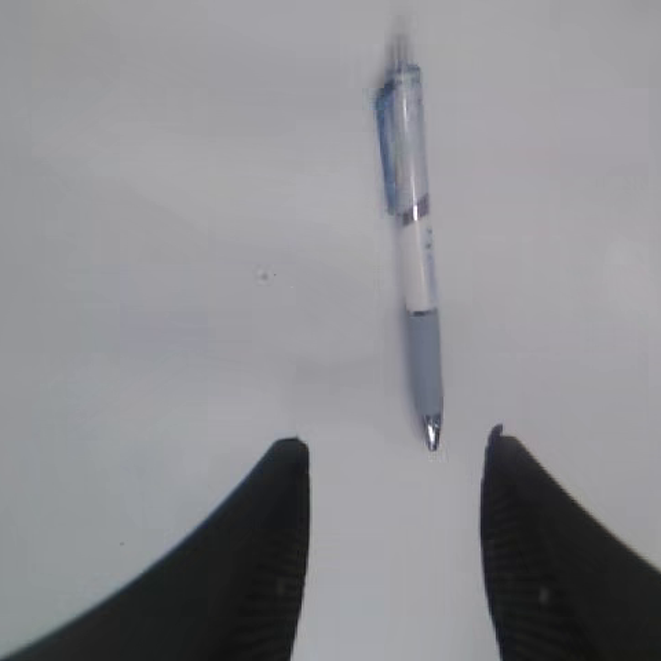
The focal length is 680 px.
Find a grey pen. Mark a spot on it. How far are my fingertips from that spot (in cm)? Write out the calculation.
Where the fingertips would meet: at (398, 486), depth ≈ 12.0 cm
Grey pen: at (398, 102), depth ≈ 22.9 cm
Ahead = object depth − fingertip depth = 22.9 − 12.0 = 10.9 cm
Right of the fingertips ≈ 0.2 cm
Down from the fingertips ≈ -10.1 cm
Total distance = √(ahead² + right² + down²) = √(10.9² + 0.2² + (-10.1)²) = 14.9 cm
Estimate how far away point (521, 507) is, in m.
0.093
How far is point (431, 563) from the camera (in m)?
0.273
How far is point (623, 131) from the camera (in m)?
0.251
